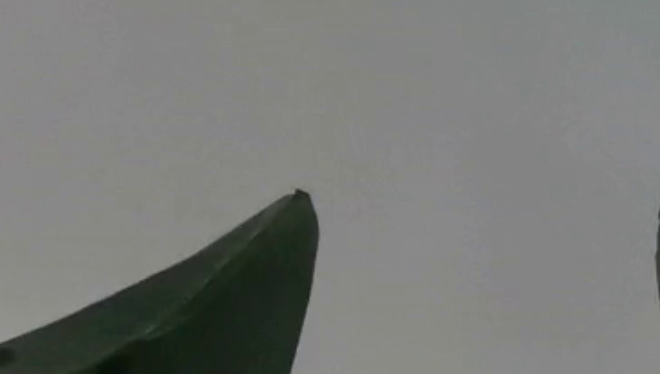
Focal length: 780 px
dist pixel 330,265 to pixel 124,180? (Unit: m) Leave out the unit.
0.062
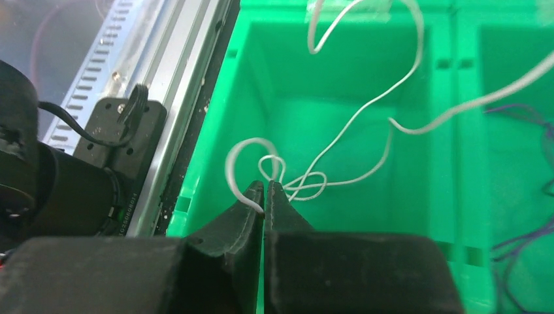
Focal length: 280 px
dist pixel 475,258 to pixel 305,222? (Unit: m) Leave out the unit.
0.068
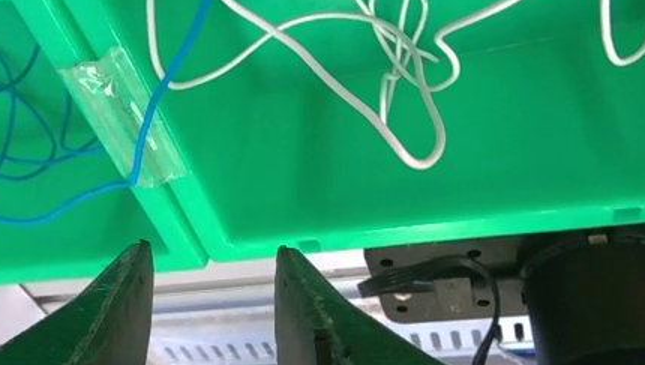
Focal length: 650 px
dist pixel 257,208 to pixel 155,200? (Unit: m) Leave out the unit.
0.036
